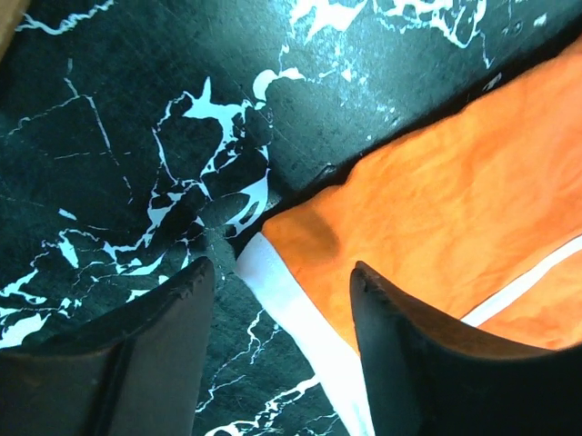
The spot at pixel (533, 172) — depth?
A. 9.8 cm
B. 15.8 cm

B.

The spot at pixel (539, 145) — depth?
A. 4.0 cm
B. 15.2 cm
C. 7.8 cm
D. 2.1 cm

B.

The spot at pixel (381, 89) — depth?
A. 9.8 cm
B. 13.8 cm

B.

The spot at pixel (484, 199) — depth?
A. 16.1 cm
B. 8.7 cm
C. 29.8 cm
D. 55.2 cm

A.

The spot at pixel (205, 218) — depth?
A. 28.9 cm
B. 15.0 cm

B.

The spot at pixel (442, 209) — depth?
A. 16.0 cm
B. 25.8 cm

A.

